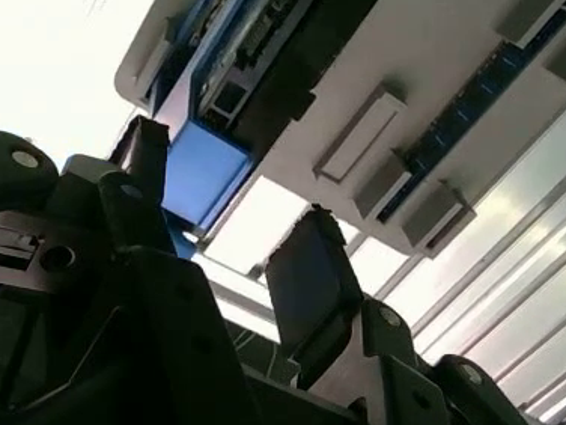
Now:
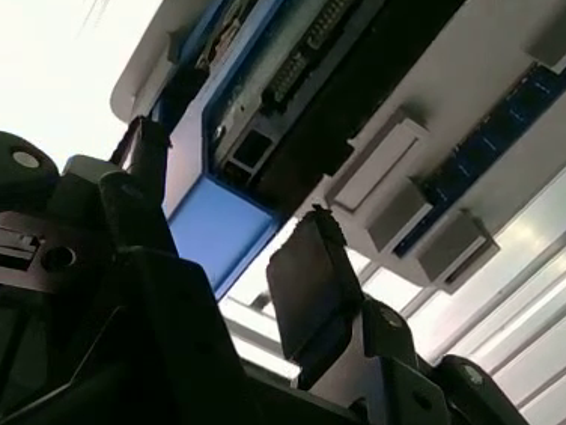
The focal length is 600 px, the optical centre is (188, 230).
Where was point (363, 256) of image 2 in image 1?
[350, 226]
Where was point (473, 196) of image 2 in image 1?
[450, 166]
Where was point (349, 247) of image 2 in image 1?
[337, 217]
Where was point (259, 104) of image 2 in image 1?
[234, 59]
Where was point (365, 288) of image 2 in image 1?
[353, 258]
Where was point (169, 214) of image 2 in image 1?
hidden
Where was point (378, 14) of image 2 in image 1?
out of view
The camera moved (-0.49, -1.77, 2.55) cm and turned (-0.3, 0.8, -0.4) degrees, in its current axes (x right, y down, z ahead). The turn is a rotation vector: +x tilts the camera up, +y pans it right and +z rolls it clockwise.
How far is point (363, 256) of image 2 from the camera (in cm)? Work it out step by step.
Match in image 1: (350, 226)
Lens distortion: small
With the camera's turn undone = (350, 226) rotated by (0.3, -0.8, 0.4) degrees = (341, 224)
Parallax in y = 224 - 256 = -32 px
Pixels from centre = 224 - 230 = -6 px
Depth = (focal length × move down - pixels from centre × move ahead) / parallax = (600 × (-1.77) - (-6) × 2.55) / (-32) = (-1062 - (-15.3)) / (-32) = -1046.7 / (-32) = 32.7 cm
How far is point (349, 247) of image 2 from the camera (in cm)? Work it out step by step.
Match in image 1: (337, 217)
Lens distortion: small
With the camera's turn undone = (337, 217) rotated by (0.3, -0.8, 0.4) degrees = (328, 215)
Parallax in y = 215 - 247 = -32 px
Pixels from centre = 215 - 230 = -15 px
Depth = (focal length × move down - pixels from centre × move ahead) / parallax = (600 × (-1.77) - (-15) × 2.55) / (-32) = (-1062 - (-38.25)) / (-32) = -1023.75 / (-32) = 32.0 cm
